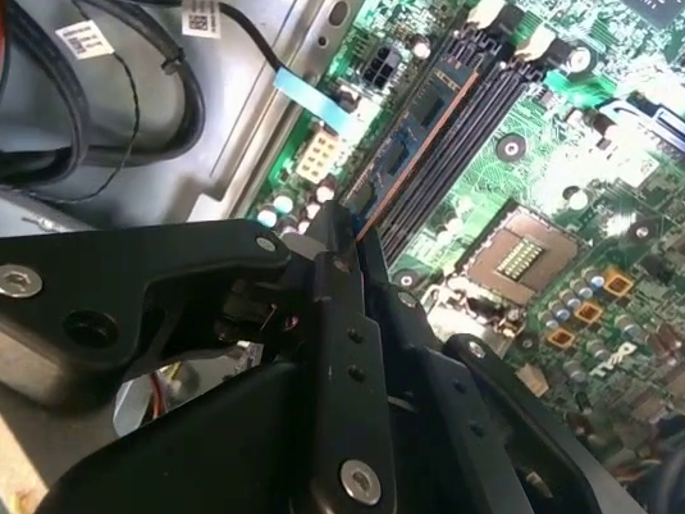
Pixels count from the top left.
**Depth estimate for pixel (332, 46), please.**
~0.192 meters

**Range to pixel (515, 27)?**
~0.165 meters

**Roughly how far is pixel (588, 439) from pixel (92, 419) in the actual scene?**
~0.284 meters

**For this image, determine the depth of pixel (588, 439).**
~0.282 meters

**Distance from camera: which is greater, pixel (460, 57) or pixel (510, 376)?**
pixel (460, 57)

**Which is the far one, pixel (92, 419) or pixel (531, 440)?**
pixel (531, 440)

